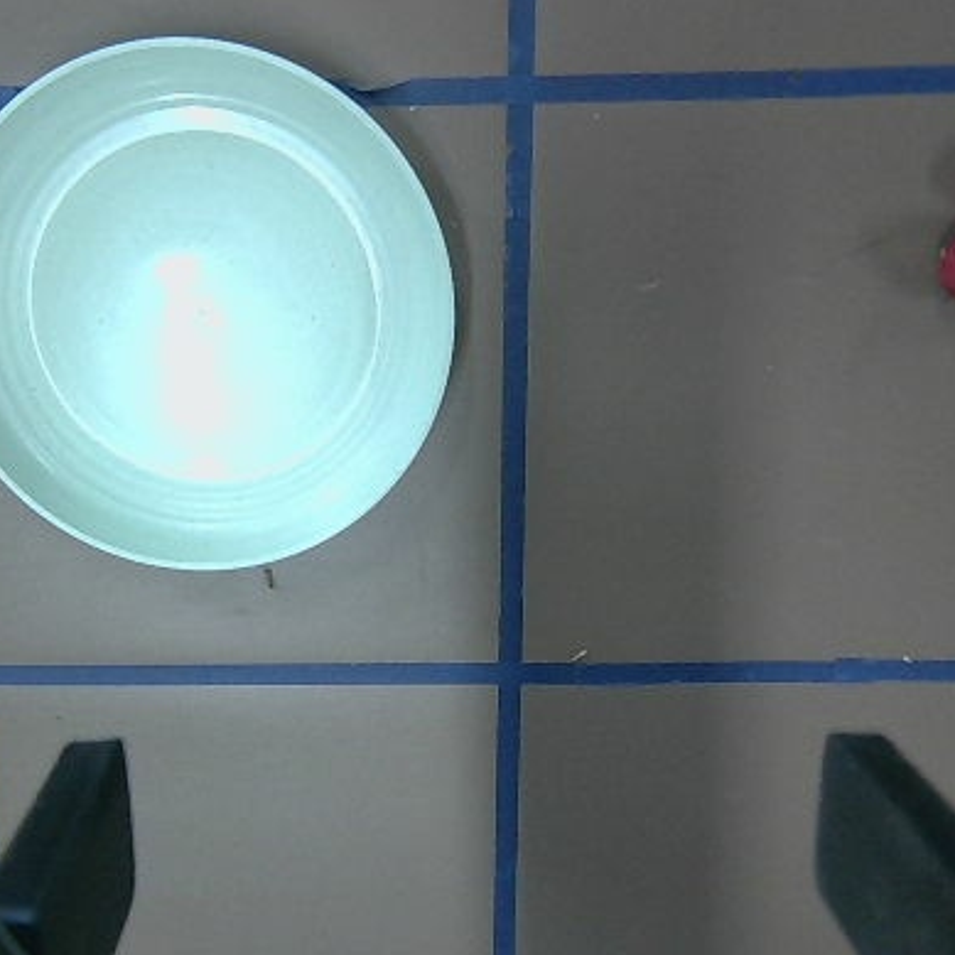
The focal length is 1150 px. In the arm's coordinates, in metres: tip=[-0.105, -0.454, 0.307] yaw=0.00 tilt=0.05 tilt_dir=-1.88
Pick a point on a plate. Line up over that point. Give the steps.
Plate: pixel (192, 273)
Spot straight below the gripper: (448, 390)
Offset right in the image ≈ -0.098 m
Offset up in the image ≈ 0.046 m
Image right, in the arm's axes = (cos(yaw), sin(yaw)) = (cos(0.00), sin(0.00)) = (1.000, 0.000)
Image up, in the arm's axes = (-sin(yaw), cos(yaw)) = (0.000, 1.000)
Move = offset right · image right + offset up · image up = -0.098 · (1.000, 0.000) + 0.046 · (0.000, 1.000) = (-0.098, 0.046) m
Goal = tip + move = (-0.105, -0.454) + (-0.098, 0.046) = (-0.203, -0.408) m
Length of the move = √((-0.098)² + 0.046²) = 0.108 m
Lined up already (within 0.02 m)? 0.108 ≥ 0.02, so no
